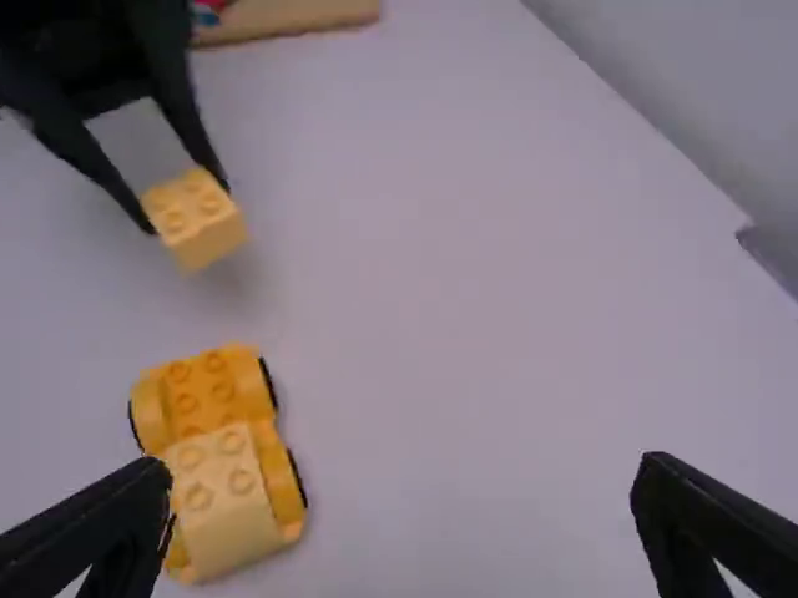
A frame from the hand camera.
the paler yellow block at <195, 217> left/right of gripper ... left
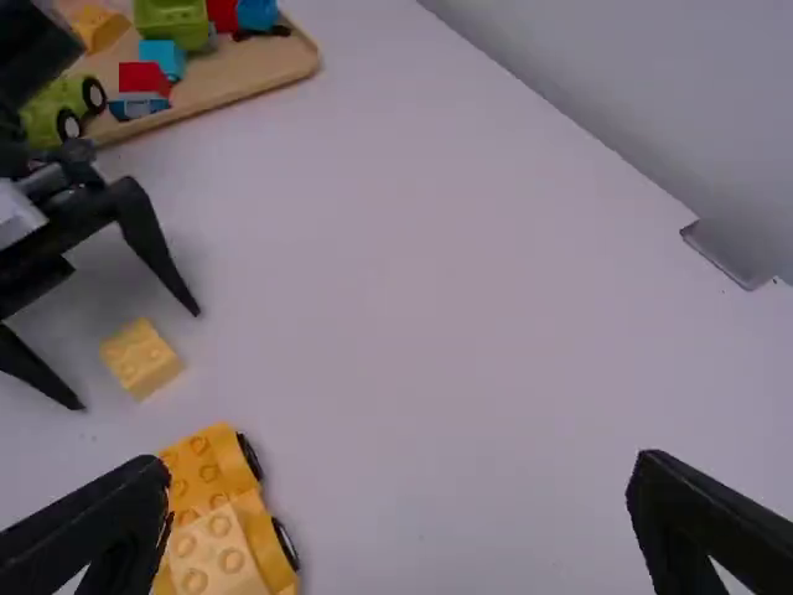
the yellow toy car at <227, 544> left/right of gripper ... left
